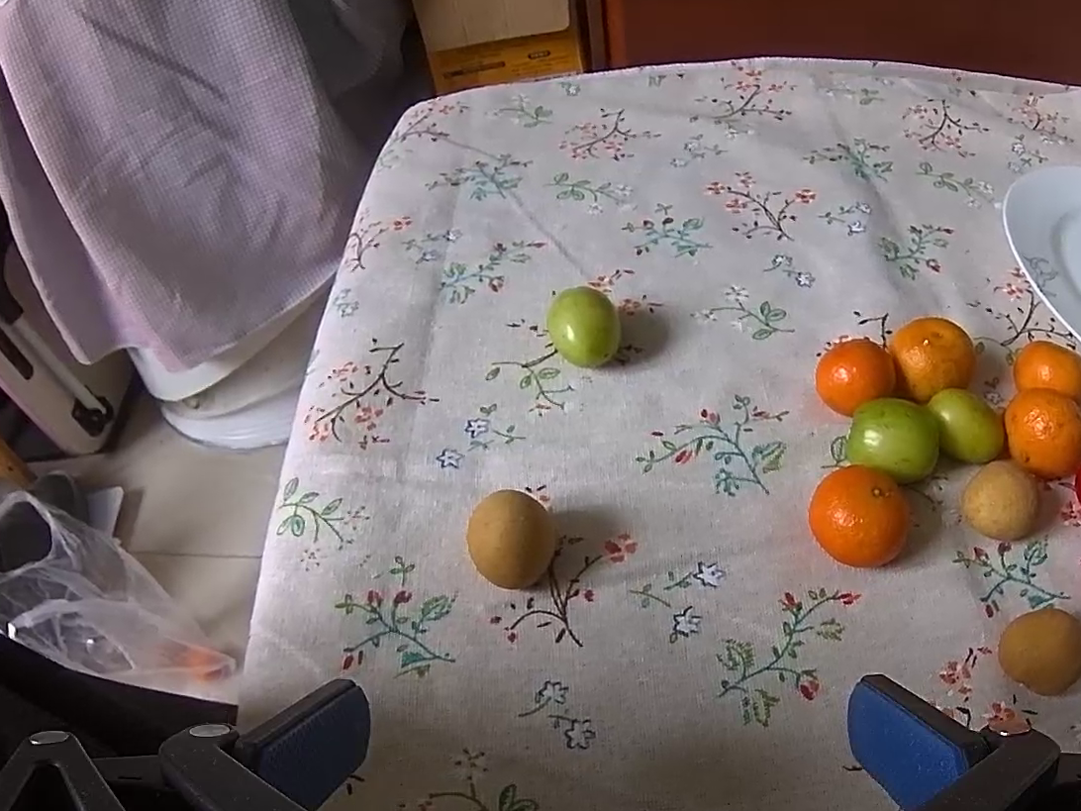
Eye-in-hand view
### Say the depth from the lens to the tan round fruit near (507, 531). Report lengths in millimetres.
220 millimetres

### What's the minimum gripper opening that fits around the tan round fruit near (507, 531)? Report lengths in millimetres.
27 millimetres

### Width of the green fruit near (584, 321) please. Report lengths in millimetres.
28 millimetres

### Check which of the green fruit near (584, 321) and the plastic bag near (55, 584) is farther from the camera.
The plastic bag

